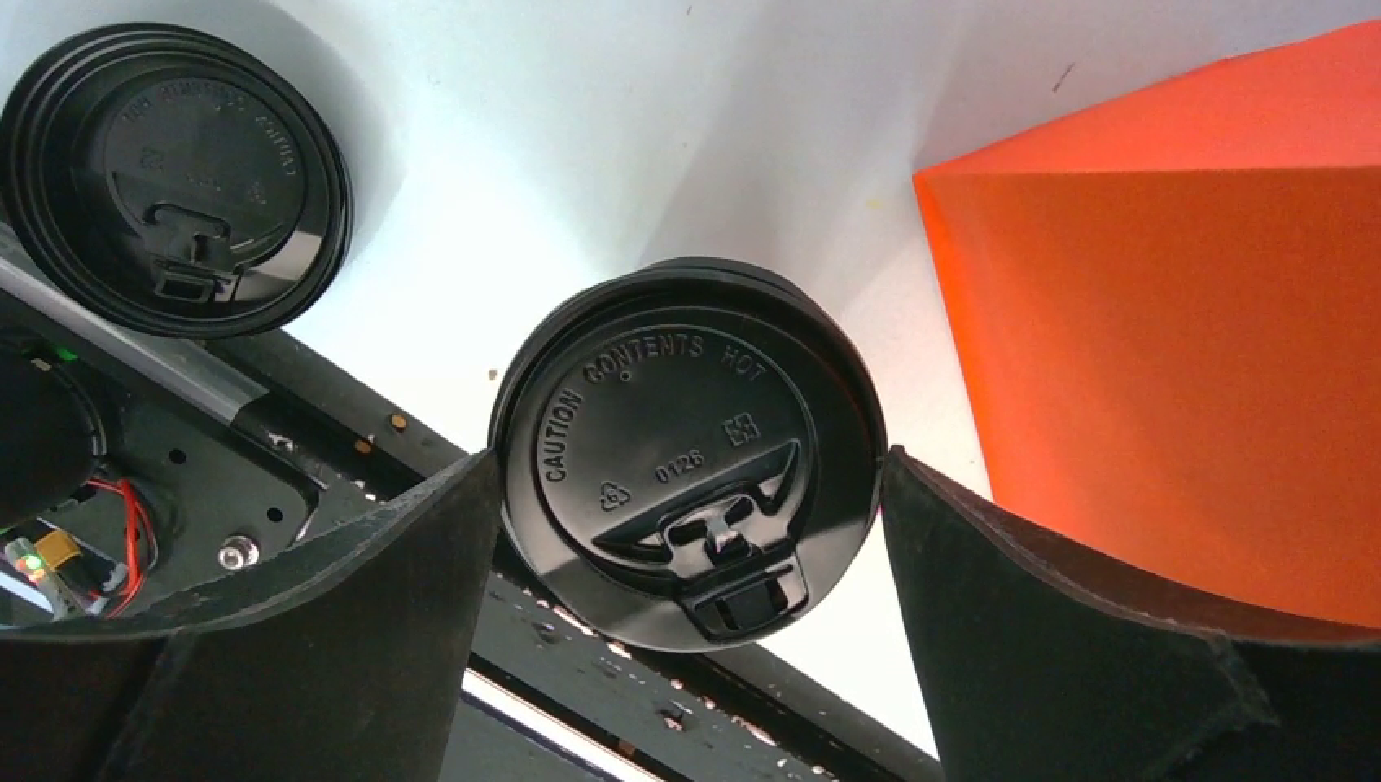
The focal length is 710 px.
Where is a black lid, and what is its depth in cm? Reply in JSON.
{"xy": [688, 435], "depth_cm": 14.4}
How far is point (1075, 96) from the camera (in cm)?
23.7
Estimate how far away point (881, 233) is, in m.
0.25
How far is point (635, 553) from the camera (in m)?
0.15
